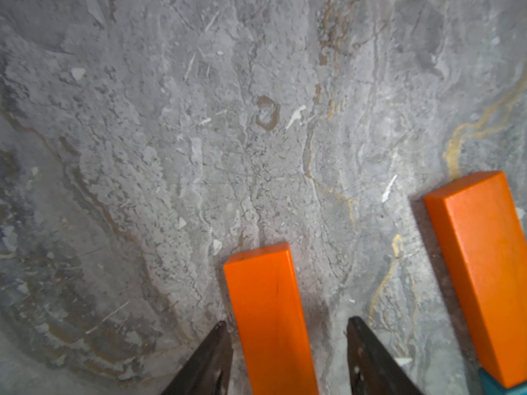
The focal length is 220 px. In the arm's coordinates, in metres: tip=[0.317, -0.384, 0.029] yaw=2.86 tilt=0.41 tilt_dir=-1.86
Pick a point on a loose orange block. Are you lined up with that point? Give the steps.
Loose orange block: at (269, 318)
Spot straight below the gripper: (289, 326)
Offset right in the picture ≈ -0.009 m
Offset up in the picture ≈ 0.003 m
Picture right, in the arm's axes = (cos(yaw), sin(yaw)) = (cos(2.86), sin(2.86)) = (-0.961, 0.278)
Picture up, in the arm's axes = (-sin(yaw), cos(yaw)) = (-0.278, -0.961)
Move = offset right × picture right + offset up × picture up = -0.009 × (-0.961, 0.278) + 0.003 × (-0.278, -0.961) = (0.008, -0.005) m
New position = tip + move = (0.317, -0.384) + (0.008, -0.005) = (0.325, -0.389) m
Distance to move = √(0.008² + (-0.005)²) = 0.009 m
Lined up (within 0.02 m)? 0.009 < 0.02, so yes
